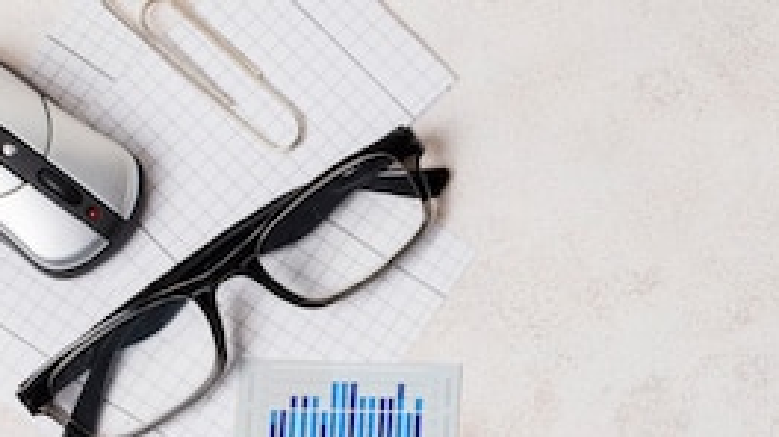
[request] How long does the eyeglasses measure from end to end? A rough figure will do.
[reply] 14 cm
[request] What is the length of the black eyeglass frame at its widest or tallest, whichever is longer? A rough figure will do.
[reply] 14 cm
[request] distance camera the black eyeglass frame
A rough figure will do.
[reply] 86 cm
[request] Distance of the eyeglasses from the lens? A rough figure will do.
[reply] 87 cm
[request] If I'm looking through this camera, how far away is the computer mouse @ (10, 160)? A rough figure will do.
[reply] 84 cm
